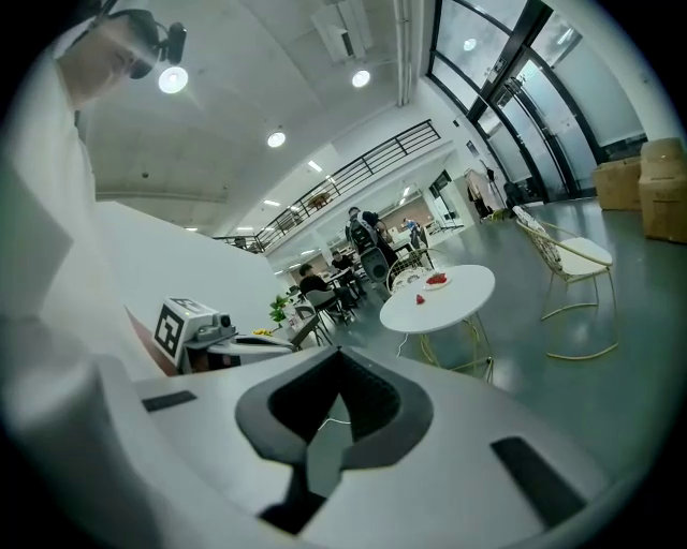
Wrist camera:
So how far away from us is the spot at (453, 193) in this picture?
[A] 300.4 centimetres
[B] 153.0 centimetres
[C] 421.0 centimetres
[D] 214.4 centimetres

[C] 421.0 centimetres

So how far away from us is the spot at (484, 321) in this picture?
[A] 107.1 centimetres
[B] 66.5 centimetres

[A] 107.1 centimetres

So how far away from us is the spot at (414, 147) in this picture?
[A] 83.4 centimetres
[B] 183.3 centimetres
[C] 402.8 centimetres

[C] 402.8 centimetres

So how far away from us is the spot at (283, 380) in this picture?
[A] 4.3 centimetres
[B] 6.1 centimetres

[B] 6.1 centimetres

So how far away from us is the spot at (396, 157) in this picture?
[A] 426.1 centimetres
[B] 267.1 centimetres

[A] 426.1 centimetres

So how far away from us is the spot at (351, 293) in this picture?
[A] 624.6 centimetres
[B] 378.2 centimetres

[B] 378.2 centimetres

